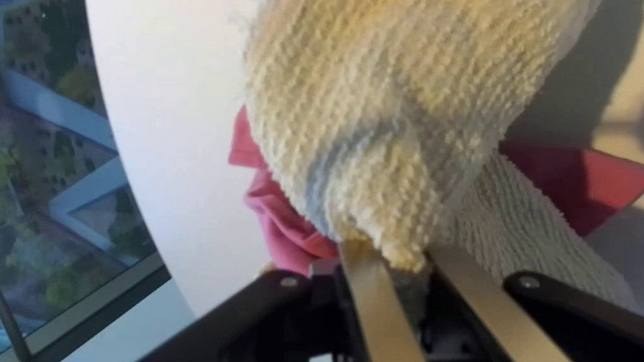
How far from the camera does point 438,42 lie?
12.6 cm

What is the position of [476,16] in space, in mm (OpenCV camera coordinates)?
(41, -44, 129)

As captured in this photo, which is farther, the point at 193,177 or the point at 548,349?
the point at 193,177

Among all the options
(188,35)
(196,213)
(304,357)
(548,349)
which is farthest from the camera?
(196,213)

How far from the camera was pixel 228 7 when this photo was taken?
313 mm

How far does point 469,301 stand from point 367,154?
4.5 cm

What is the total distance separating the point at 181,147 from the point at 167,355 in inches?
13.16

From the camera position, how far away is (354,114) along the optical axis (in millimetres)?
126

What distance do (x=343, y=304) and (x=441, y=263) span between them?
33mm

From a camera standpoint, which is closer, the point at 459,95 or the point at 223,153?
the point at 459,95

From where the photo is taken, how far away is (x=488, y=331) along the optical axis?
96 millimetres

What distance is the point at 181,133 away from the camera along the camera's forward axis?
1.289 feet

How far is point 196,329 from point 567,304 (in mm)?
87

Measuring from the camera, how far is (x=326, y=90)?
0.423ft

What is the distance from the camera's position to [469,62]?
0.421ft

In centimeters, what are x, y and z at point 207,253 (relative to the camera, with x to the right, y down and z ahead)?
(-11.3, 7.1, 45.1)

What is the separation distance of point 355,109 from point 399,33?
23mm

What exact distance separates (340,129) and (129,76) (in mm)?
325

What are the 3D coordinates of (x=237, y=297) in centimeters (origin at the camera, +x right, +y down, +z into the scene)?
(-2.0, 2.7, 10.8)

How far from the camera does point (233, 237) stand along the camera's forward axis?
41.8 centimetres

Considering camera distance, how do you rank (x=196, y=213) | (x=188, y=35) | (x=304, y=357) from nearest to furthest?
1. (x=304, y=357)
2. (x=188, y=35)
3. (x=196, y=213)

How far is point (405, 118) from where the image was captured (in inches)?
4.93

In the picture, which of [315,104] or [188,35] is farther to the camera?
[188,35]
